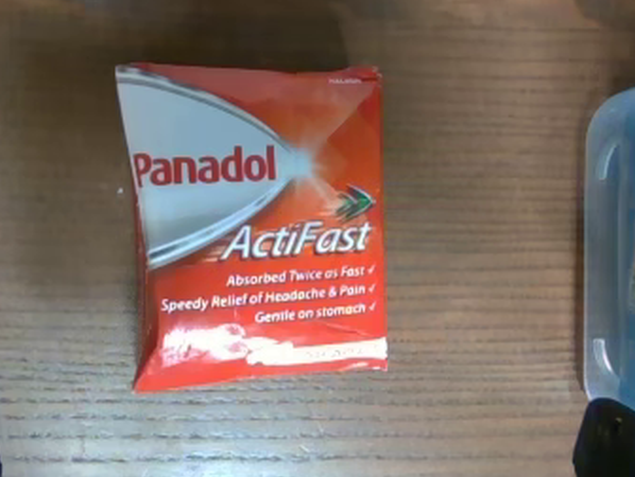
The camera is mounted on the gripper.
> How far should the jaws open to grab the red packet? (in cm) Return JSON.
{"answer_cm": 6.3}
